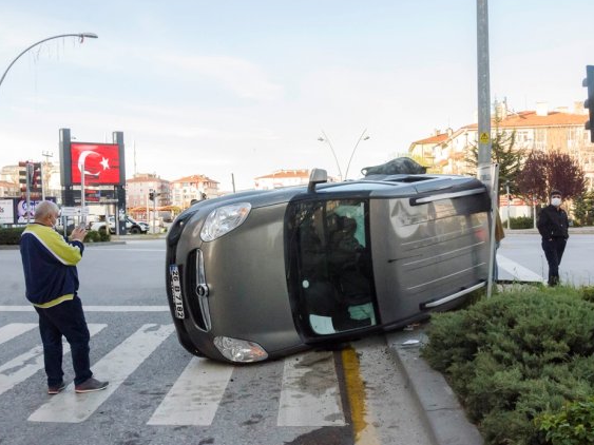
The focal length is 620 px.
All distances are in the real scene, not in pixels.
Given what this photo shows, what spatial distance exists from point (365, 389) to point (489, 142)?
5.80 metres

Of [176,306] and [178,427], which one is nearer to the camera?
[178,427]

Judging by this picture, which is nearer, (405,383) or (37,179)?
(405,383)

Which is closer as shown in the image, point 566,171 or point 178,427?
point 178,427

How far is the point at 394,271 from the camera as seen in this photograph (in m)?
5.98

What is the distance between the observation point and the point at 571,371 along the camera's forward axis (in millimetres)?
3610

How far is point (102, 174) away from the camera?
54076mm

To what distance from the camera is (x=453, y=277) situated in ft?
22.2

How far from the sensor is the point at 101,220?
66.1 meters

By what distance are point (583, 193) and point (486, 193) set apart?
36951 millimetres

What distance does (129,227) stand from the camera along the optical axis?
2237 inches

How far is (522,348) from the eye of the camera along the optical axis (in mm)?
4067

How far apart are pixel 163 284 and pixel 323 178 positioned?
7.30 m

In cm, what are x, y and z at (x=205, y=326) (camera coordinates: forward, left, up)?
(561, 84, -95)

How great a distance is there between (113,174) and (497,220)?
166 feet

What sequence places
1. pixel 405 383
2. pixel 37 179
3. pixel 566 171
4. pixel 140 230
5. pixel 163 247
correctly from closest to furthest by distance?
pixel 405 383
pixel 163 247
pixel 37 179
pixel 566 171
pixel 140 230

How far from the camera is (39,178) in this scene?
3192 centimetres

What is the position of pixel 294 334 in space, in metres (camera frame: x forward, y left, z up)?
(5.77, 0.02, -1.05)

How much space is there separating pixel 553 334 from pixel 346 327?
2334 mm

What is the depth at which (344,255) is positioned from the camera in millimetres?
5900

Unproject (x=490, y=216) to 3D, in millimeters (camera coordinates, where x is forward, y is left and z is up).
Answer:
(7628, -2394, 71)

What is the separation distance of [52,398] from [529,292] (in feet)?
13.5

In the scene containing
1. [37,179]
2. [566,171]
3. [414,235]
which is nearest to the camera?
[414,235]
